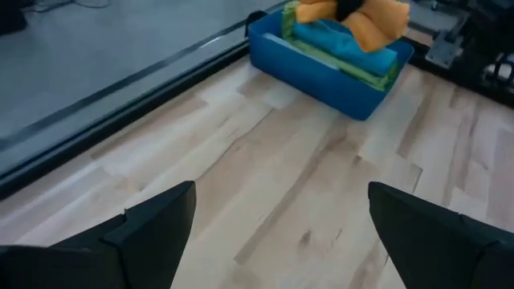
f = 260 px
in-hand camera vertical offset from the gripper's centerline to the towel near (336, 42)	up 0.07 m
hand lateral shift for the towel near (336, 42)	right 0.13 m
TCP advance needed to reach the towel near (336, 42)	0.41 m
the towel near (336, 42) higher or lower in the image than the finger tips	higher
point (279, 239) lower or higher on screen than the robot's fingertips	lower
